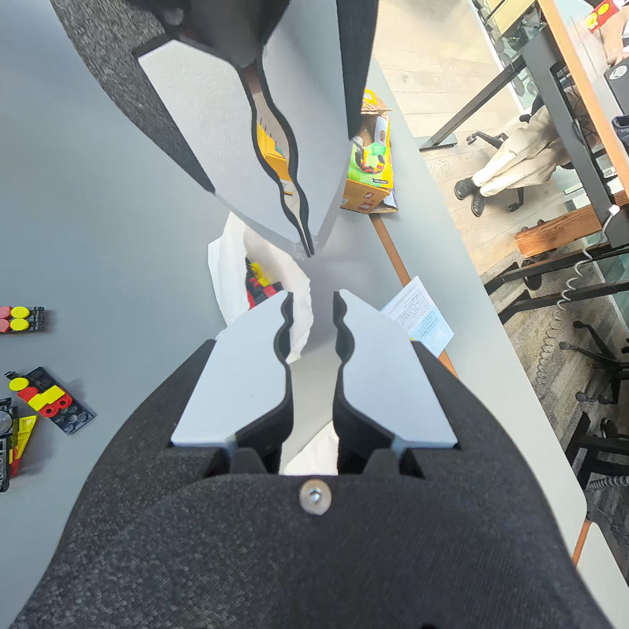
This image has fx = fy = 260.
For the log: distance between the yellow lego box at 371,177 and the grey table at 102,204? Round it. 26 centimetres.
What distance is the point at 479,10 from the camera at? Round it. 275 centimetres.
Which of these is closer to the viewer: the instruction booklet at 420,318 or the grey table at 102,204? The grey table.
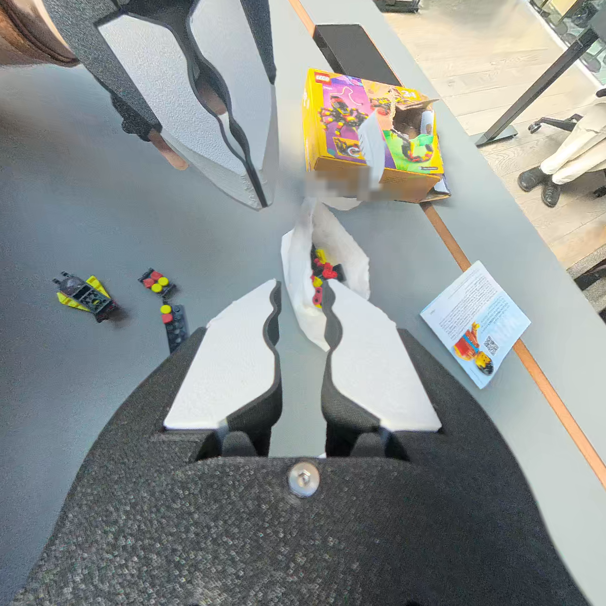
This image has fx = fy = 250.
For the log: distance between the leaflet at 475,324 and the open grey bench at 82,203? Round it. 44 centimetres.
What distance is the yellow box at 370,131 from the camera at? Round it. 21 centimetres.
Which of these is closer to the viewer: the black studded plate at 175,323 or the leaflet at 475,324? The black studded plate.
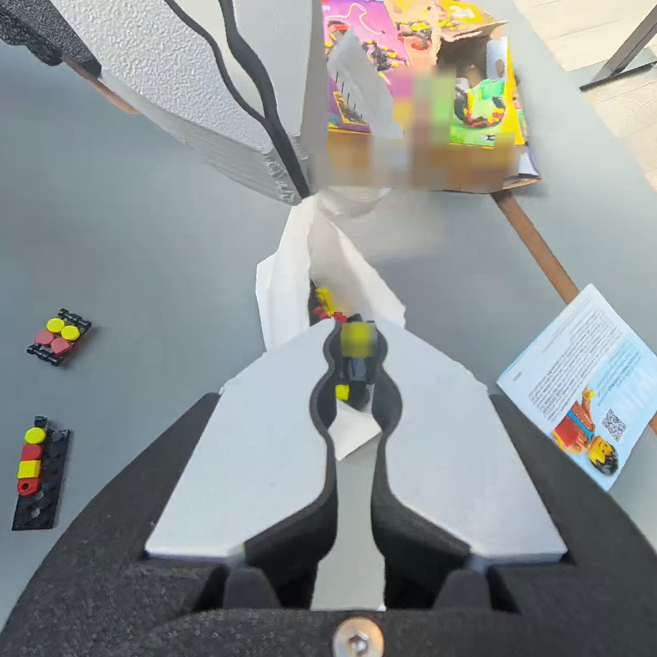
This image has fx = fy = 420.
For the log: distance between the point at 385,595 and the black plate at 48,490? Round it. 18 centimetres.
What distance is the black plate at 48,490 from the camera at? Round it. 21 centimetres.
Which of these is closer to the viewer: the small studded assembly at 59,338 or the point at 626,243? The small studded assembly at 59,338.
